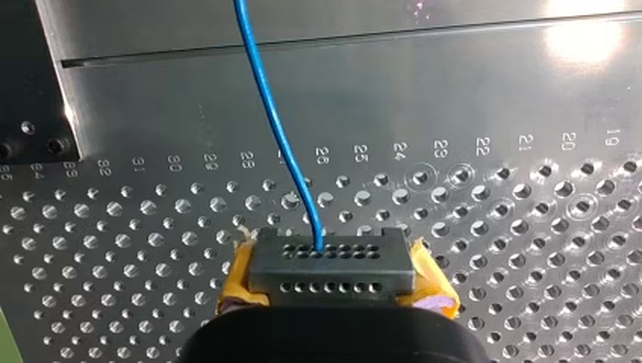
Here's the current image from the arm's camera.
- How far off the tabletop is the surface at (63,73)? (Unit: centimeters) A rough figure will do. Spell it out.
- Zero centimetres.
